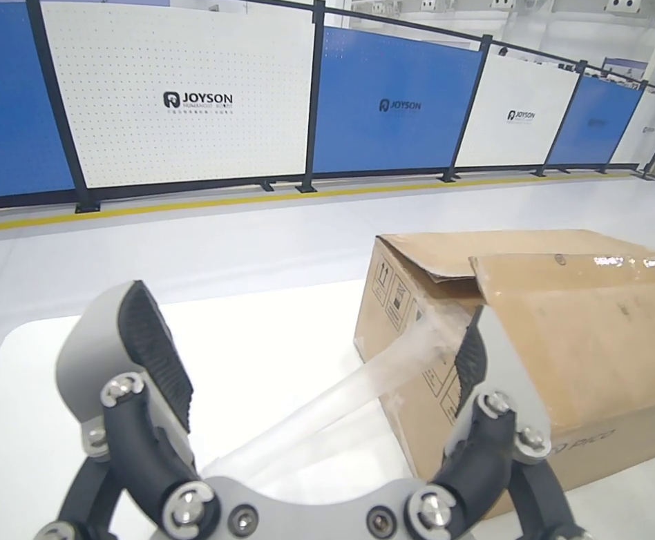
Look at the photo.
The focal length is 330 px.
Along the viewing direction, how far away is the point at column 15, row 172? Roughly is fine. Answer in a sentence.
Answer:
I'd say 1.7 meters.
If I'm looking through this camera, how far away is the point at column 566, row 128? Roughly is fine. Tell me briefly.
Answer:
Roughly 3.4 meters.
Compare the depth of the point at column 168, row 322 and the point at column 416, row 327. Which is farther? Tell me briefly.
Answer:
The point at column 168, row 322.
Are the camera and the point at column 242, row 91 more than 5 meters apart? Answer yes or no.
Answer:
no
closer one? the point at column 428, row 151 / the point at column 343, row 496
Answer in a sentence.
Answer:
The point at column 343, row 496 sits closer.
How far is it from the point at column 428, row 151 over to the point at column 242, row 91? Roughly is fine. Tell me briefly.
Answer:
roughly 1.6 meters
